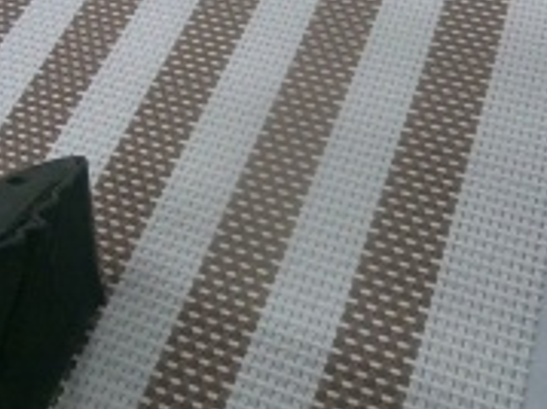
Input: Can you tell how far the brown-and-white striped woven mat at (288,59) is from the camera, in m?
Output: 0.120 metres.
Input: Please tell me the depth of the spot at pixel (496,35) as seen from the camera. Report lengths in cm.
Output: 11.8 centimetres.
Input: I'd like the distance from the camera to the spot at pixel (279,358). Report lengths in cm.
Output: 9.7 centimetres.
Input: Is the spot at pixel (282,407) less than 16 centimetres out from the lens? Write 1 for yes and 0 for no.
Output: 1
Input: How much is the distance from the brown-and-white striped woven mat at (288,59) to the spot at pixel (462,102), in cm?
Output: 3.2 centimetres.
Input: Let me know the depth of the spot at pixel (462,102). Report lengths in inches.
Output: 4.4 inches.
